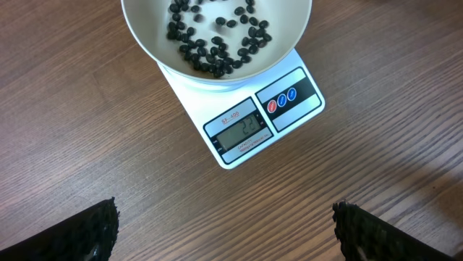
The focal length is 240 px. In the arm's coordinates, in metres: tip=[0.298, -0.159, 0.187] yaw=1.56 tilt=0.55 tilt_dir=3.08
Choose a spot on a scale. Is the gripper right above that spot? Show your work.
Scale: pixel (243, 117)
Spot straight below the gripper: (226, 173)
Offset right in the picture ≈ 0.019 m
Offset up in the picture ≈ 0.068 m
Picture right, in the arm's axes = (cos(yaw), sin(yaw)) = (cos(1.56), sin(1.56)) = (0.011, 1.000)
Picture up, in the arm's axes = (-sin(yaw), cos(yaw)) = (-1.000, 0.011)
Move = offset right × picture right + offset up × picture up = 0.019 × (0.011, 1.000) + 0.068 × (-1.000, 0.011) = (-0.068, 0.020) m
Target = tip + move = (0.298, -0.159) + (-0.068, 0.020) = (0.230, -0.139) m
Distance to move = √((-0.068)² + 0.020²) = 0.071 m
Lined up (within 0.02 m)? 0.071 ≥ 0.02, so no
